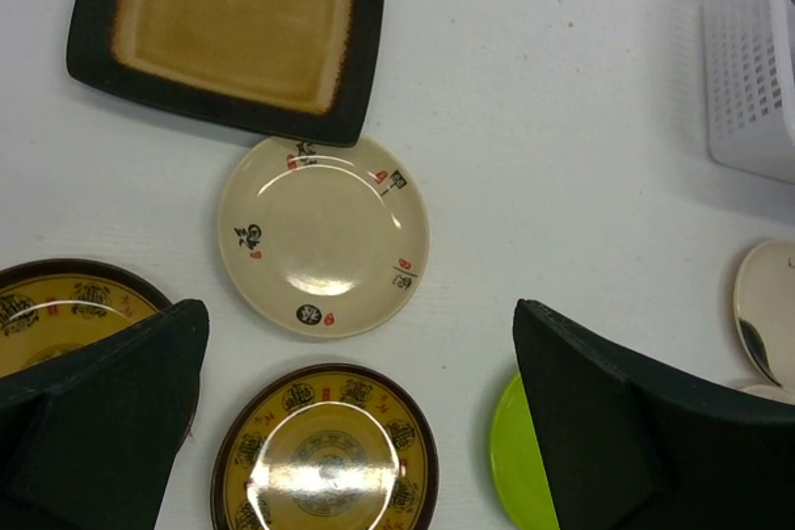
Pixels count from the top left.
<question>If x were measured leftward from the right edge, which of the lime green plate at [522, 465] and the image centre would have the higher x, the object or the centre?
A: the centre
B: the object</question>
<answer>A</answer>
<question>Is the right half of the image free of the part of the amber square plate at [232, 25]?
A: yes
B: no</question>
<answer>A</answer>
